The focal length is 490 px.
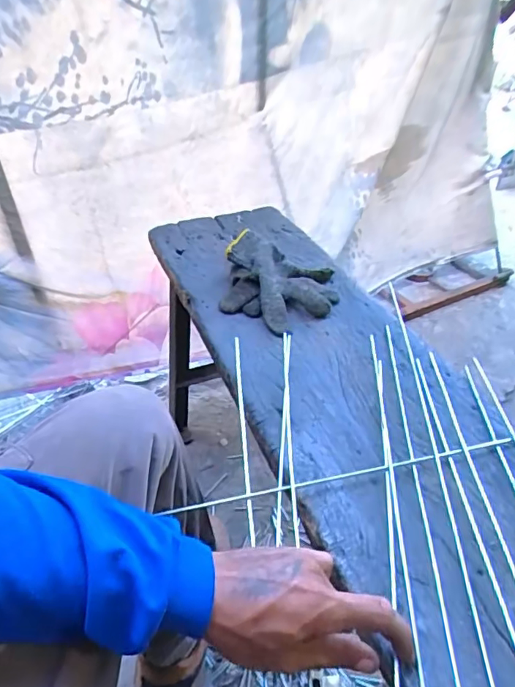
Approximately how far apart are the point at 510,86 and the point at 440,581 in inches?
103.04

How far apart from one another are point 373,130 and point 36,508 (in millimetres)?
1127

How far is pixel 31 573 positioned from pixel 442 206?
1.44 meters

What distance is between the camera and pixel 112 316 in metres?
1.09

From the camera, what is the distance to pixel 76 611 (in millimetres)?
280

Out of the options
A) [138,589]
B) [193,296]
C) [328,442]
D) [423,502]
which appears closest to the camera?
[138,589]

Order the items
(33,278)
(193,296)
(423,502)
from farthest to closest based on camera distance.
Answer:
(33,278) > (193,296) > (423,502)

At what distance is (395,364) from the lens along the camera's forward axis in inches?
22.87

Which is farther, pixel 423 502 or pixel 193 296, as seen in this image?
pixel 193 296

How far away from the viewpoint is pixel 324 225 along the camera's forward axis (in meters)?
1.20

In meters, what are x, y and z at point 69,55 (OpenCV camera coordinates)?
(-0.318, -0.487, 0.827)

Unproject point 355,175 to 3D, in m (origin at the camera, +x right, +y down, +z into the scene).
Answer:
(0.239, -0.411, 1.195)

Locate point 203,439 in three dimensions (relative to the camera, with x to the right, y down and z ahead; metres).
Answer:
(-0.111, 0.195, 0.997)

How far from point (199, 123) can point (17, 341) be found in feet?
1.95

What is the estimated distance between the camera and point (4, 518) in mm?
283

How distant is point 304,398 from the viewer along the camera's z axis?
529 millimetres

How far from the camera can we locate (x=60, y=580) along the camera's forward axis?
0.28 metres

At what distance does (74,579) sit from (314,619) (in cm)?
15.1

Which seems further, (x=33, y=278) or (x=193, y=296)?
(x=33, y=278)

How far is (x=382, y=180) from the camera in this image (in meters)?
1.31

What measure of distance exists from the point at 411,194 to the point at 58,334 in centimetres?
102.1

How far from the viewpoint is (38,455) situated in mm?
362

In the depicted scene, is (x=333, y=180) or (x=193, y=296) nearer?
(x=193, y=296)
